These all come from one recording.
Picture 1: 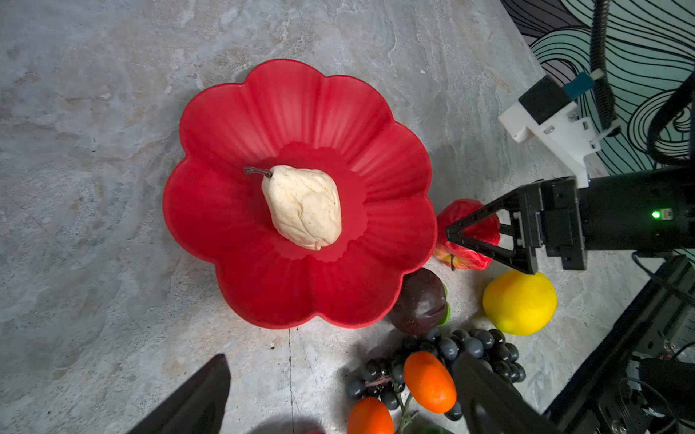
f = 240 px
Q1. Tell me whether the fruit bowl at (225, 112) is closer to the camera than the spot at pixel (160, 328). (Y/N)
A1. N

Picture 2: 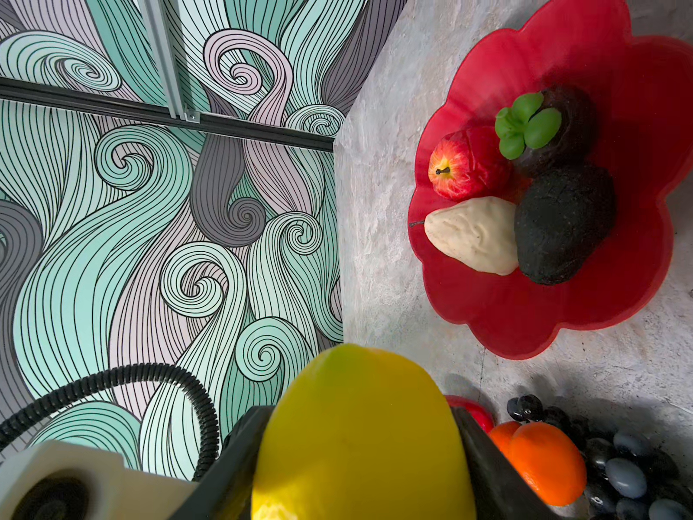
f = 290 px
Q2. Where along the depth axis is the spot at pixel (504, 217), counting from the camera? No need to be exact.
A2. 0.23 metres

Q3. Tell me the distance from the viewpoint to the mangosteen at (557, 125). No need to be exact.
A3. 0.19 metres

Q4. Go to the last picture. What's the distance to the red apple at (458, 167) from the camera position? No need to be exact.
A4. 0.26 metres

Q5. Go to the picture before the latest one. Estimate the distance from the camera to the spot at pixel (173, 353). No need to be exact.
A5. 0.20 metres

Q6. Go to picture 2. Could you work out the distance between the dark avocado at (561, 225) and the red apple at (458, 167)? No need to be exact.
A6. 0.10 metres

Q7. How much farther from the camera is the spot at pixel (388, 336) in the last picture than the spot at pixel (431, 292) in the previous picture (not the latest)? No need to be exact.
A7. 0.29 metres

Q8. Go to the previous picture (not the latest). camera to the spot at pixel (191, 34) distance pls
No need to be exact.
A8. 0.29 metres

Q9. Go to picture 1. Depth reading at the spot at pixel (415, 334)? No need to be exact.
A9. 0.23 metres

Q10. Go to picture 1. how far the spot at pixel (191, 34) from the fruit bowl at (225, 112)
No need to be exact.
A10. 0.14 metres

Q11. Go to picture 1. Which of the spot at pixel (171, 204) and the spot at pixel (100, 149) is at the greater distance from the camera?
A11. the spot at pixel (100, 149)

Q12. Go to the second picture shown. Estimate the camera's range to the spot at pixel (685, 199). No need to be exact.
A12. 0.17 metres

